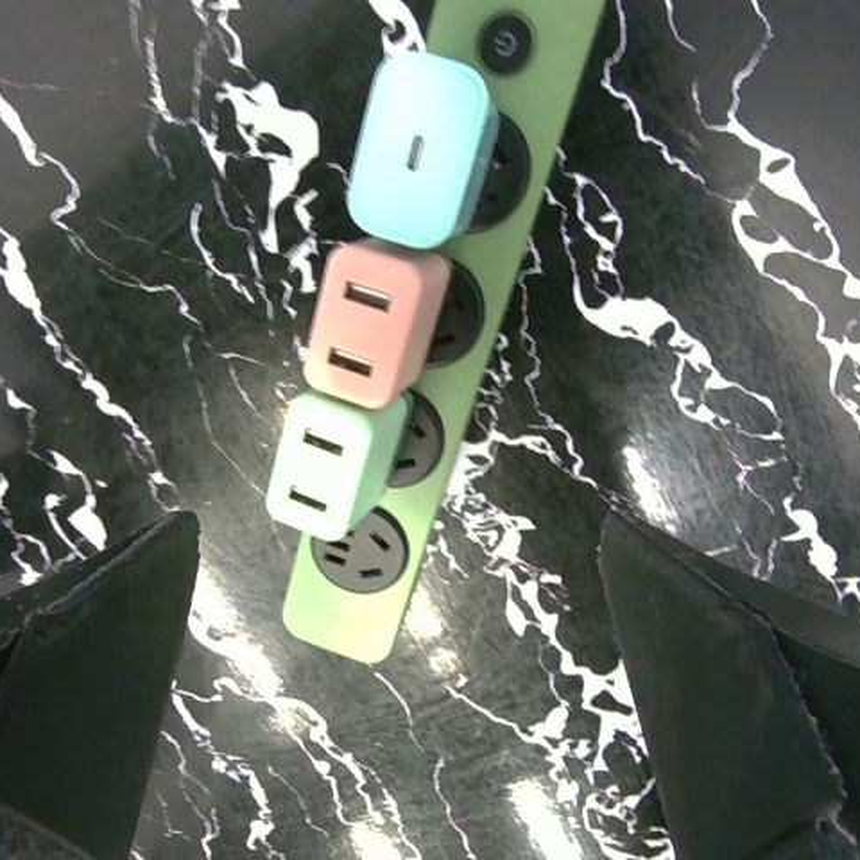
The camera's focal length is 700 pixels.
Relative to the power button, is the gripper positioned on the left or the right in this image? Left
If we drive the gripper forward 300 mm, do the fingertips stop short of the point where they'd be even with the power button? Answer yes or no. No
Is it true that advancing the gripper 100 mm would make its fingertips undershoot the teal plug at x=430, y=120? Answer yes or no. No
